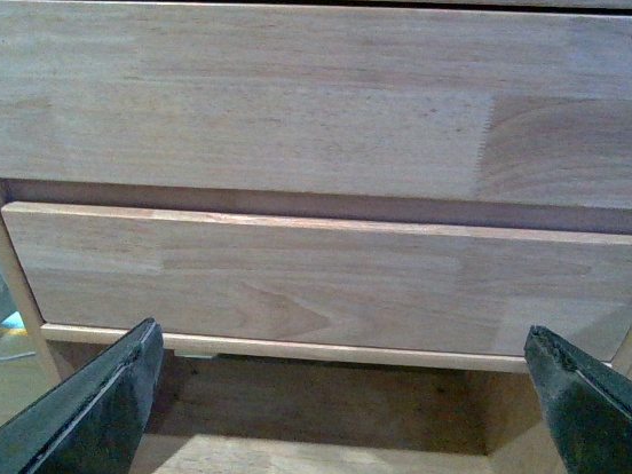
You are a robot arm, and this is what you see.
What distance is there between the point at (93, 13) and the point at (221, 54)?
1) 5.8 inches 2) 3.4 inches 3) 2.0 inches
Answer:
2
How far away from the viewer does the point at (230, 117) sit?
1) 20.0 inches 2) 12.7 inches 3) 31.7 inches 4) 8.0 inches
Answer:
2
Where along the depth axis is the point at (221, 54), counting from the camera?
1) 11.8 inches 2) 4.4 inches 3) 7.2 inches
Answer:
1
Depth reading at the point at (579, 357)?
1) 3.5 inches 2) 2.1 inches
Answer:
1
